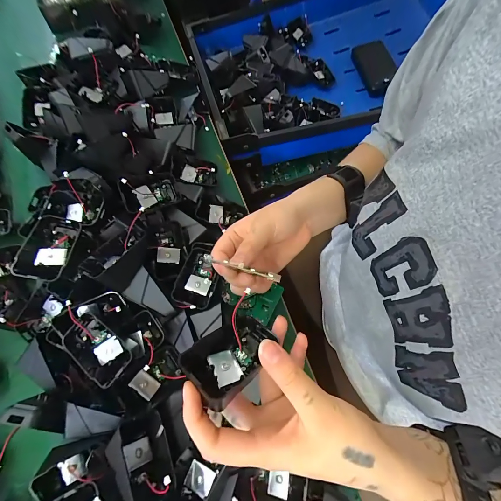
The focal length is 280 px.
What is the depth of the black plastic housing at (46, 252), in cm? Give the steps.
Endpoints: (58, 218), (33, 279)
Actual size ≈ 6.9 cm
Size in the image = sqrt((58 - 33)^2 + (279 - 218)^2) = 66 px
Depth = focal length * actual size / size in the image = 280 * 6.9 / 66 = 29.3 cm
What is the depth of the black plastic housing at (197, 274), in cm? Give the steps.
Endpoints: (207, 249), (182, 306)
Actual size ≈ 7.4 cm
Size in the image = sqrt((207 - 182)^2 + (306 - 249)^2) = 62 px
Depth = focal length * actual size / size in the image = 280 * 7.4 / 62 = 33.4 cm
